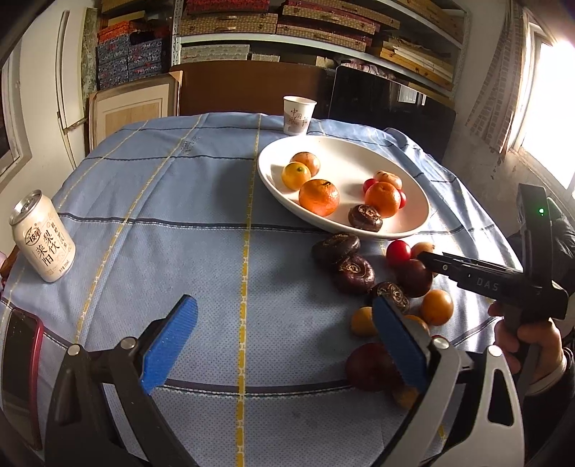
Query: What is the distance between the spot at (263, 287) and the spot at (115, 260), measured point to point in m? Leave out the unit.
Result: 0.160
Query: i need the depth for the spot at (227, 67)
(Unit: m) Leave out the unit.
Result: 0.928
Query: Estimate the camera's range to the spot at (100, 313). (Unit: m) Leave out the unit.
Result: 0.140
Query: How far into the scene is the spot at (263, 287), counting from the camera in m? Leave out the unit.
Result: 0.190
Query: I wonder if the spot at (222, 140) is further away from the camera than the spot at (115, 260).
Result: Yes.
Query: Is the spot at (355, 250) more than 0.45 metres from where the picture was taken?
Result: No.
Query: From where this photo was taken, how far away is the spot at (363, 223) in m? Leave out the unit.
Result: 0.232
